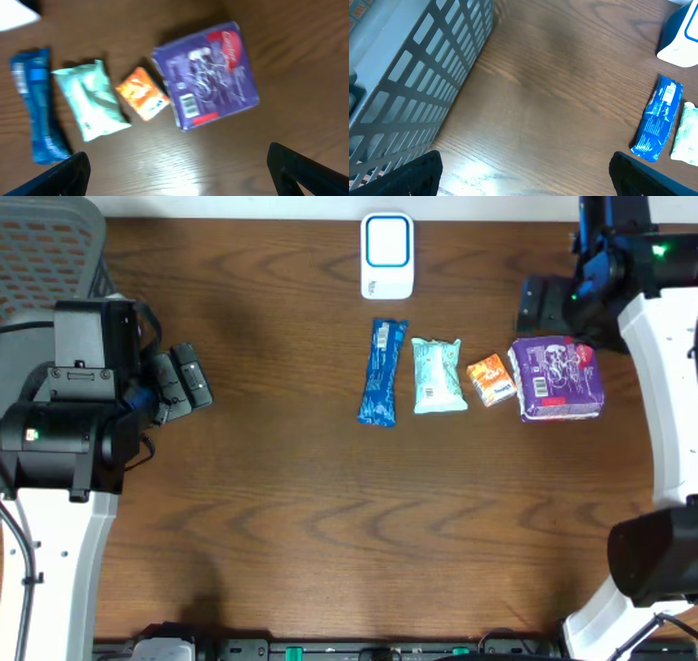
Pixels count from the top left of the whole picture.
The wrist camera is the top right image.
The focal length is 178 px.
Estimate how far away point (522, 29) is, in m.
0.401
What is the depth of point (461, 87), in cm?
36.7
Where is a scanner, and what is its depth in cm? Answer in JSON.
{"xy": [681, 32], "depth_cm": 36.2}
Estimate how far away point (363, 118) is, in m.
0.138
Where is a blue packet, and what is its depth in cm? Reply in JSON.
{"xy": [657, 118], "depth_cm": 37.5}
